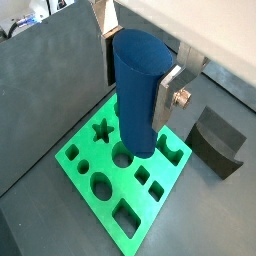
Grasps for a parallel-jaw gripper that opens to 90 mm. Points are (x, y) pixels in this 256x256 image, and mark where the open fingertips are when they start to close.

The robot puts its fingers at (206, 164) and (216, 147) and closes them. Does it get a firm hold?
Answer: Yes

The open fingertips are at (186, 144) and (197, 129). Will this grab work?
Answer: No

